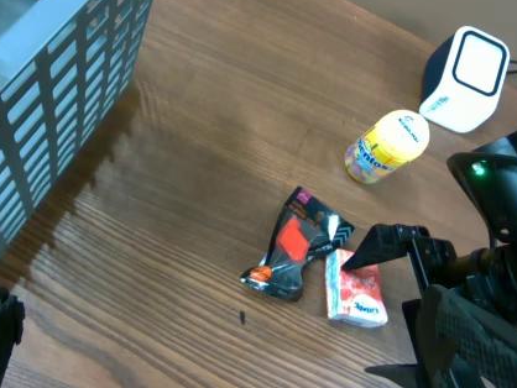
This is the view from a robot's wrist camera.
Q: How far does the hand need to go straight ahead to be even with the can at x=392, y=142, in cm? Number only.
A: 33.5
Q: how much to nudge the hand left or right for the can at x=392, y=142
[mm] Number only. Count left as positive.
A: -191
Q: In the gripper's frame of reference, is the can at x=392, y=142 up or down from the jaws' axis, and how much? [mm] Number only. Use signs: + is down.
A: 97
